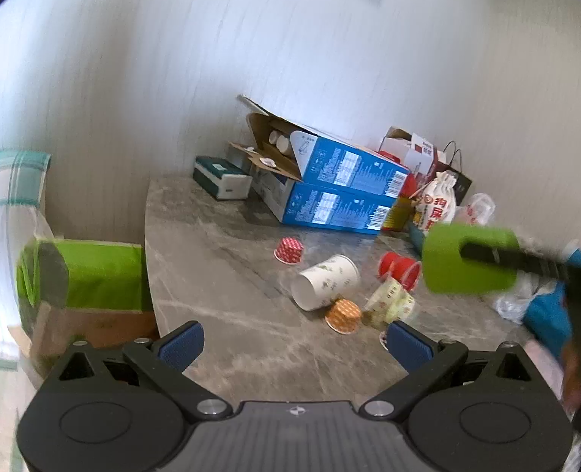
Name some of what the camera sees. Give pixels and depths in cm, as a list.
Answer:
- green-and-white box (222, 176): 59.6 cm
- green box (101, 274): 33.4 cm

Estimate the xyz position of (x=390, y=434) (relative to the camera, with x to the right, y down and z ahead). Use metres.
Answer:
(0.021, 0.040, 0.045)

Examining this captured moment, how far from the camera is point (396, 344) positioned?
0.408 feet

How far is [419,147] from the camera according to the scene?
0.882 meters

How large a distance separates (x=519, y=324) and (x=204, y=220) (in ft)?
2.762

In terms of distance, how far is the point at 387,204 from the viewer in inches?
28.24

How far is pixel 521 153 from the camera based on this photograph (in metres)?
0.799

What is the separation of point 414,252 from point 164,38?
2.788ft

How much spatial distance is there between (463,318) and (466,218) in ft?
0.986

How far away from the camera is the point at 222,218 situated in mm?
549

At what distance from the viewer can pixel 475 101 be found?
94.0 cm

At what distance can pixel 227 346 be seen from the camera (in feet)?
0.930

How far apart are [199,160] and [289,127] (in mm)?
240

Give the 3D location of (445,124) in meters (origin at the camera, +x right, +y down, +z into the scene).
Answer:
(0.672, -0.501, 1.041)

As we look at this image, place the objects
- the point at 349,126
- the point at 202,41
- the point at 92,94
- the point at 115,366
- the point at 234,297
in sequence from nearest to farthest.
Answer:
1. the point at 115,366
2. the point at 234,297
3. the point at 92,94
4. the point at 202,41
5. the point at 349,126

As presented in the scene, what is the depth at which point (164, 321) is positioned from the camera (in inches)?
11.15

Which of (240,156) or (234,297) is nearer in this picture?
(234,297)

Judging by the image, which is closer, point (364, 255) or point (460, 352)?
point (460, 352)
